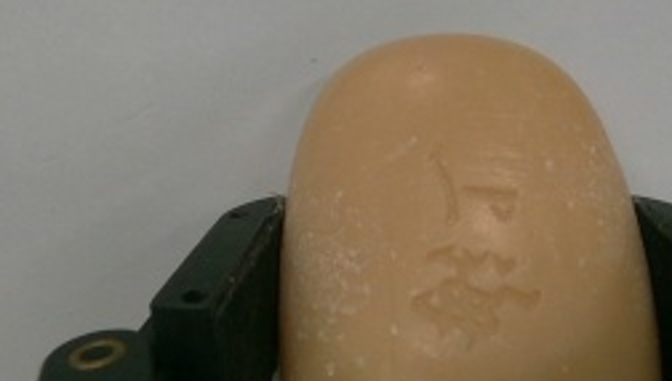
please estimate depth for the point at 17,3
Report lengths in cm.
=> I'd say 14.9 cm.
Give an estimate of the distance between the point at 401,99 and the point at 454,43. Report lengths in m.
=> Somewhere around 0.015 m.
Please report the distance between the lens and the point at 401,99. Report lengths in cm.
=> It's 8.6 cm away.
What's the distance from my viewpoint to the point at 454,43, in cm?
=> The camera is 9.2 cm from the point at 454,43.
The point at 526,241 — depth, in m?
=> About 0.072 m from the camera.
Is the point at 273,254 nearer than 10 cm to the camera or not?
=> Yes.
